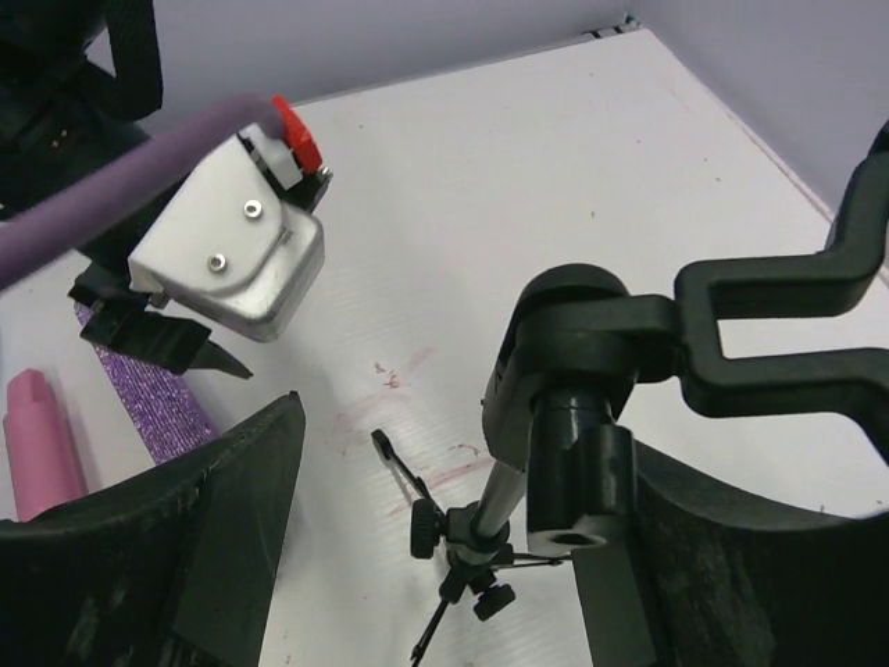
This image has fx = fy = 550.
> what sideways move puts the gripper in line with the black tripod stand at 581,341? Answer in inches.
right by 1.1in
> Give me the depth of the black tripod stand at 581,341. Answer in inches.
about 3.4in
